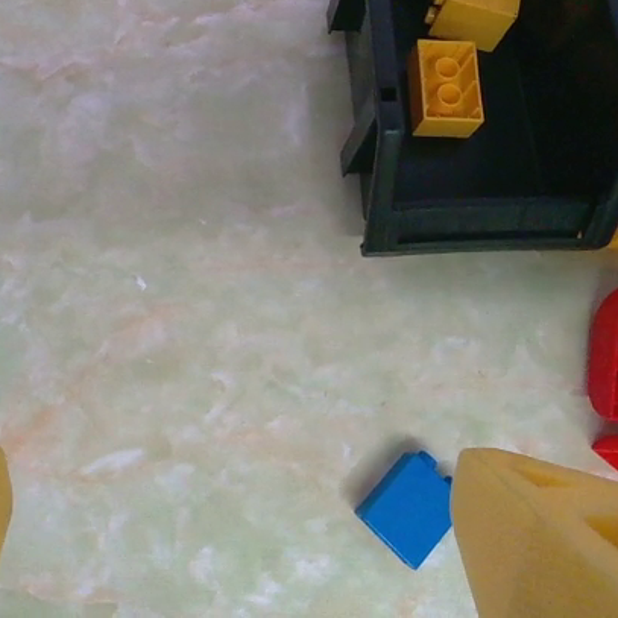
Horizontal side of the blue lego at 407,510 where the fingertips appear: left
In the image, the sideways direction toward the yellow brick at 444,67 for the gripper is right.
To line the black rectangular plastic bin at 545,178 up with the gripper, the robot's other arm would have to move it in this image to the left.
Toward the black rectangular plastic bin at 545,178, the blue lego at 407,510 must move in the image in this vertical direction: up.
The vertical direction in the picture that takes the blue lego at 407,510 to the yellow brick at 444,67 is up.
